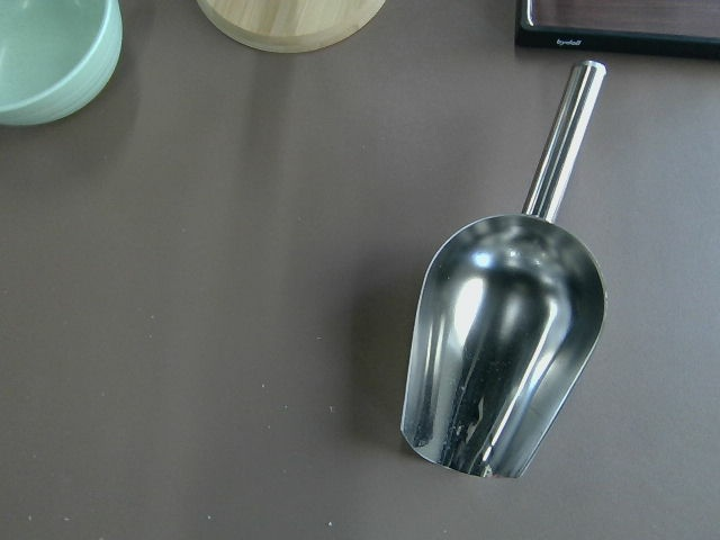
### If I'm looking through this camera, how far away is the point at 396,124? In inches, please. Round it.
14 inches

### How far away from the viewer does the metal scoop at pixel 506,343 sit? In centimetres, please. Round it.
29 centimetres

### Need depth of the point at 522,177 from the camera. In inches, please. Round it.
13 inches

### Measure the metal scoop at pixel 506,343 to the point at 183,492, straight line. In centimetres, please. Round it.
21 centimetres

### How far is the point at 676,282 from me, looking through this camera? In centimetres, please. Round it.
32 centimetres

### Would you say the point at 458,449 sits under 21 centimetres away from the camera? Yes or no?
No

